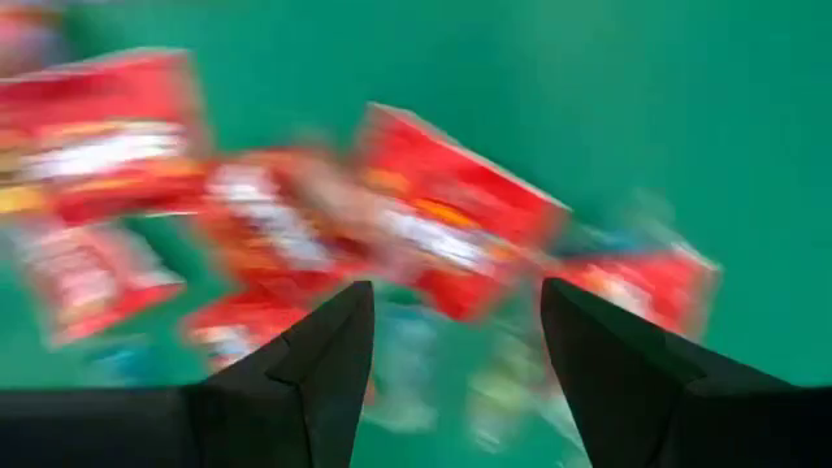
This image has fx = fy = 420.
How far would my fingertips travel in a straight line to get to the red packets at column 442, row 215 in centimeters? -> Roughly 7.6 cm.
